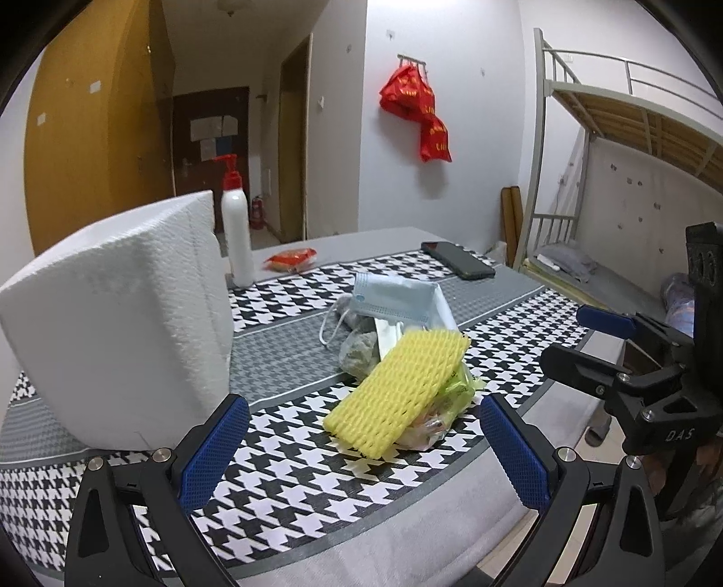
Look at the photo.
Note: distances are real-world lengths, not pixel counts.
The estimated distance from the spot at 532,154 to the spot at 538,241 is 3 feet.
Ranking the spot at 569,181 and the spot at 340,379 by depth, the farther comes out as the spot at 569,181.
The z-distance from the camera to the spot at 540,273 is 4 feet.
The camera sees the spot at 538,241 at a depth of 5 feet.
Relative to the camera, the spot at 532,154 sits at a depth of 6 feet.
